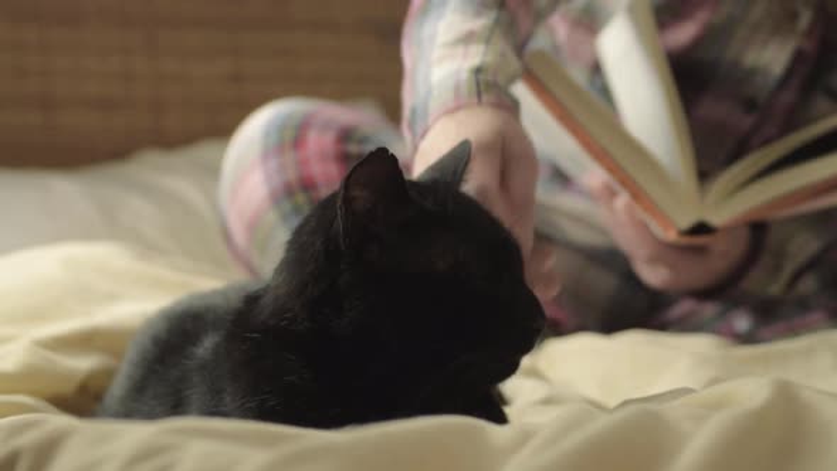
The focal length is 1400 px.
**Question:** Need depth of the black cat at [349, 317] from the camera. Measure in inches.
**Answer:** approximately 30.5 in

